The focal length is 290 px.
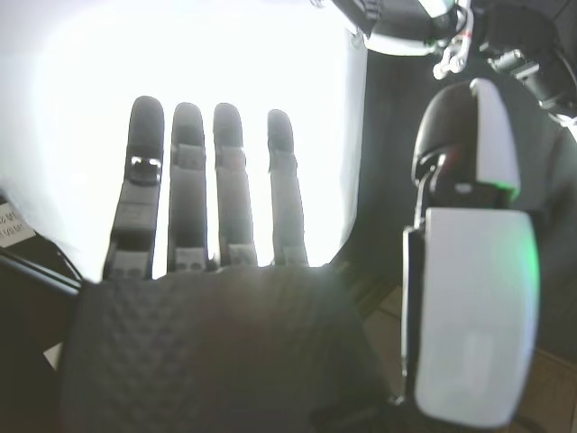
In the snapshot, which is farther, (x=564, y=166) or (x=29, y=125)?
(x=564, y=166)

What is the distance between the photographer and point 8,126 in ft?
0.850

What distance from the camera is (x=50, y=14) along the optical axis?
25.7cm

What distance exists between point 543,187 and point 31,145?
3.118 feet

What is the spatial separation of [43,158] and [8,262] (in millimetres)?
128

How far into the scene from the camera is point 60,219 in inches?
12.45

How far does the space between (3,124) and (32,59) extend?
6.8 centimetres

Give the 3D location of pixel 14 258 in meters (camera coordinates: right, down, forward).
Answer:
(-0.314, 0.030, 0.310)

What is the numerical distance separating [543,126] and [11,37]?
925mm

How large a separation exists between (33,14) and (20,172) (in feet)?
0.495

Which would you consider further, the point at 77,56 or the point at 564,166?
the point at 564,166

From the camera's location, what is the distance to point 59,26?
26.5 cm

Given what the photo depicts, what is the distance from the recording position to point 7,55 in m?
0.244

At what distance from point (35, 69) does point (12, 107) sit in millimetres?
44

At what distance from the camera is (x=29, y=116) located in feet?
0.881

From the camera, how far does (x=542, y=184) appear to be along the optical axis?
2.153ft

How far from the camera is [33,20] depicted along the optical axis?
24.9cm

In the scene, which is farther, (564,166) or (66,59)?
(564,166)

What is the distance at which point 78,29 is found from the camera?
277 mm

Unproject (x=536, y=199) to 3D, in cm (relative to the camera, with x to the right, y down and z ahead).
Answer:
(60.2, -8.0, 67.0)

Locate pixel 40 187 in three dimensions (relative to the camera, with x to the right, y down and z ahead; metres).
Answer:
(-0.266, -0.048, 0.292)
